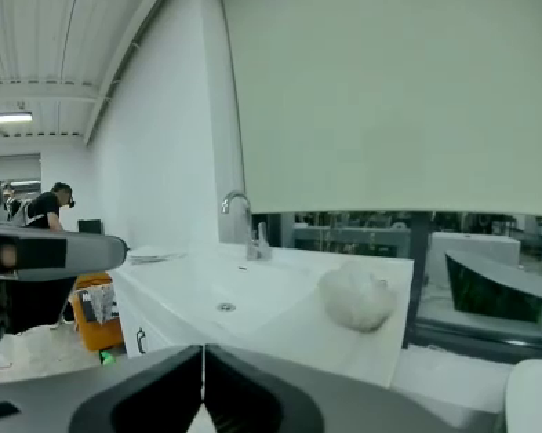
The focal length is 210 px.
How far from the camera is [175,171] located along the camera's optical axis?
1.182m

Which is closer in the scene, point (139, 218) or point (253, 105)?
point (253, 105)

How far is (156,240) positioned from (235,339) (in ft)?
4.684

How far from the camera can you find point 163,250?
0.872 metres

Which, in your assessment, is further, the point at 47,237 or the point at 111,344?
the point at 111,344

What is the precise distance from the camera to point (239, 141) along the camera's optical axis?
110.8 centimetres

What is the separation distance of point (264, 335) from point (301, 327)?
7.2 centimetres

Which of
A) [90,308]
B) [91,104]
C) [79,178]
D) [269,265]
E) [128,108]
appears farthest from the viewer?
[79,178]

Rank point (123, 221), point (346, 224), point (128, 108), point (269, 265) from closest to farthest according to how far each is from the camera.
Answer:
point (269, 265), point (346, 224), point (128, 108), point (123, 221)

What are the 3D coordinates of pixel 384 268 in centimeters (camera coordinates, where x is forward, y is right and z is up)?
(55.7, 31.2, -13.1)

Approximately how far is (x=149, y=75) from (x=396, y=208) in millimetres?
1878

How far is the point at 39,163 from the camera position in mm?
2469

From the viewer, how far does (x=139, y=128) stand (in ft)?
4.887

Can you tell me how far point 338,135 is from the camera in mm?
808

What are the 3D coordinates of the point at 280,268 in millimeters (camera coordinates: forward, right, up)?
(695, 36, -171)

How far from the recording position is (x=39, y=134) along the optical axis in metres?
2.302

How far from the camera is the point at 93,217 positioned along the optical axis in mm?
3184

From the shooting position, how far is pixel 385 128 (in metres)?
0.710

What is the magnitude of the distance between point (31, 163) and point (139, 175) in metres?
3.717

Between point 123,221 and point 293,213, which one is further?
point 123,221

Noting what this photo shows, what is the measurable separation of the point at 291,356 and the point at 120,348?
1.347 meters

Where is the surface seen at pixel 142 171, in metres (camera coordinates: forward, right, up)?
(1.492, -1.038, 0.405)

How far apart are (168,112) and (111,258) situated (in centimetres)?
141.0
